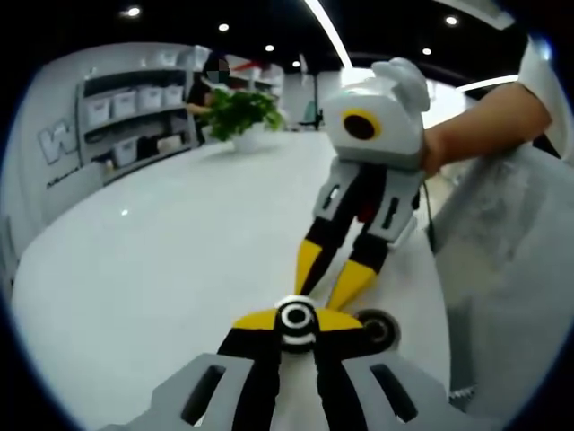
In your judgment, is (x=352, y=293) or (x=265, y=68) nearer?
(x=352, y=293)

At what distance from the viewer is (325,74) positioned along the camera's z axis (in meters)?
3.886

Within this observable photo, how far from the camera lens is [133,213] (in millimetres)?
322

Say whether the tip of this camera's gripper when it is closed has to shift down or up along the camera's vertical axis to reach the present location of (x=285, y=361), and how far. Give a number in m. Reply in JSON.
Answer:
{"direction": "down", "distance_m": 0.040}

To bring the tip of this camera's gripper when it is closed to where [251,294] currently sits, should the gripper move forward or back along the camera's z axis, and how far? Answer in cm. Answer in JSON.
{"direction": "forward", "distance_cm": 4.8}

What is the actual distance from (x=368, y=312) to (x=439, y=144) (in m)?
0.197

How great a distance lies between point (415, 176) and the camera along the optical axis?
0.403ft

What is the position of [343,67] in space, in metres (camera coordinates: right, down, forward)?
(1.336, -3.975, 3.648)

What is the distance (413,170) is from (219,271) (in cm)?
20.6

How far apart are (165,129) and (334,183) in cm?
283.8

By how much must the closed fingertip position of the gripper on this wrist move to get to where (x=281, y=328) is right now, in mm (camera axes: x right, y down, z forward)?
(-11, 11, -5)

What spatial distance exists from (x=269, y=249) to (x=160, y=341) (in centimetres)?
15.6

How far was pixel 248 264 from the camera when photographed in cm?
19.7

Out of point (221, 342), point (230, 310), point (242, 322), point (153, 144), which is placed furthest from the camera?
point (153, 144)

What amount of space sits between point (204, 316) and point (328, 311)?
108 mm

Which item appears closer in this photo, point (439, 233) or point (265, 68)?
point (439, 233)

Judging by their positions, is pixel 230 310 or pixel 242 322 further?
pixel 230 310

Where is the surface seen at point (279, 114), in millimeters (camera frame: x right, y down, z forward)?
(-57, -467, 744)

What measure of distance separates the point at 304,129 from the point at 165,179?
64.28 inches

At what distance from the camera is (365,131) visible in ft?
0.378

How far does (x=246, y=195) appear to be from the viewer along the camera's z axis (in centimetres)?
36.0

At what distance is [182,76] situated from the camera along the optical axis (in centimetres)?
163.8

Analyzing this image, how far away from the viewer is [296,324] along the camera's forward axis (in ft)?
0.380

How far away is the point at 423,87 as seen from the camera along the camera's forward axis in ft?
0.276

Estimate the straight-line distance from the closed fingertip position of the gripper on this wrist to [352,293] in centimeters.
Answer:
3.9

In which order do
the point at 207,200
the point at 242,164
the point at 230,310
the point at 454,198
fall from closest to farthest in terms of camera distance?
the point at 230,310 < the point at 454,198 < the point at 207,200 < the point at 242,164

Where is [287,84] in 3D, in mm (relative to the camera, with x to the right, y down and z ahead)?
(-132, -3612, 4141)
